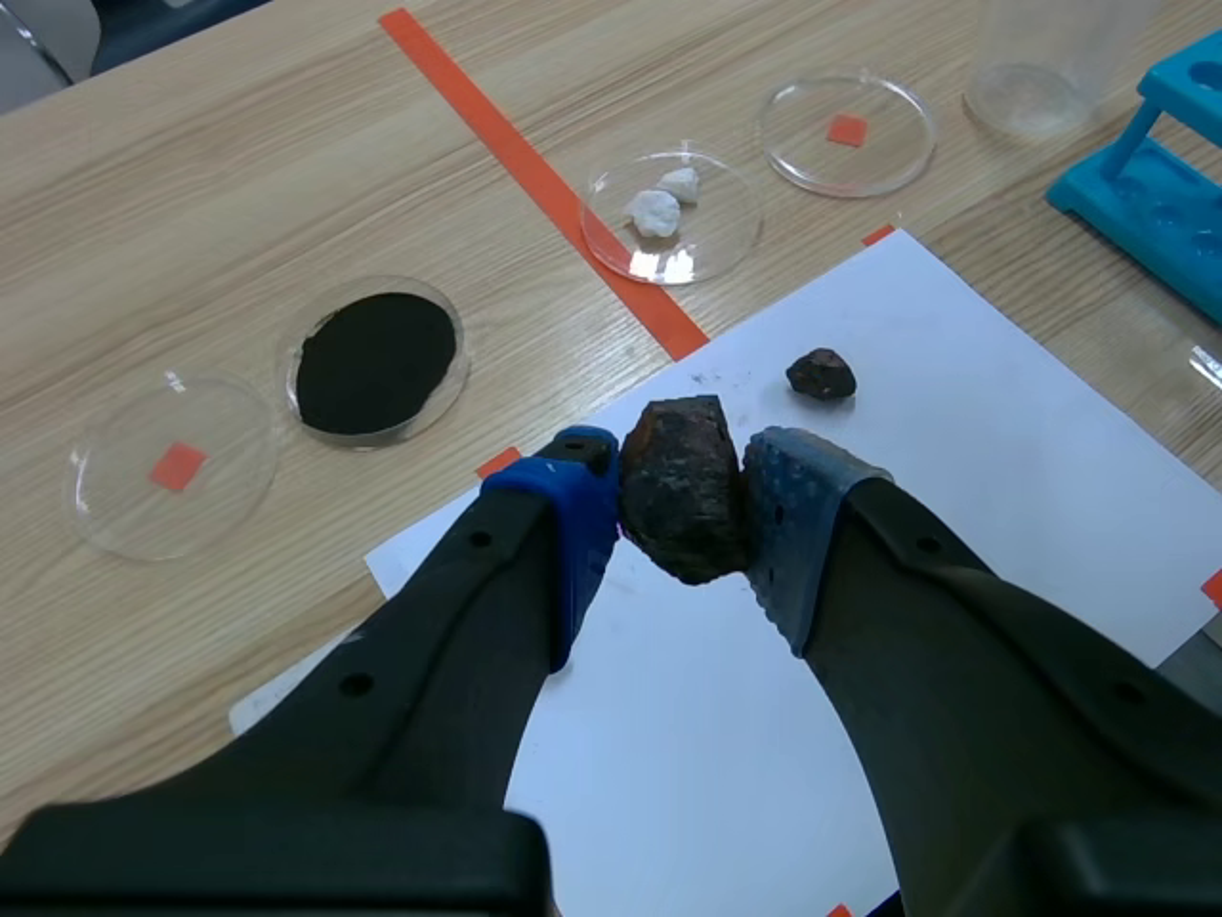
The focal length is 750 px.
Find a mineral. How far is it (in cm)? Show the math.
Pixel: (684, 476)
Opposite edges: (618, 495), (742, 487)
Apparent span = √((742 − 618)² + (495 − 487)²) = 124 px
True span ≈ 2.3 cm
Distance from the camera = focal length × true span ÷ apparent span = 750 × 2.3 ÷ 124 = 13.9 cm
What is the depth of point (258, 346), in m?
0.361
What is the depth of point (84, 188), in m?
0.420
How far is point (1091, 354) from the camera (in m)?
0.335
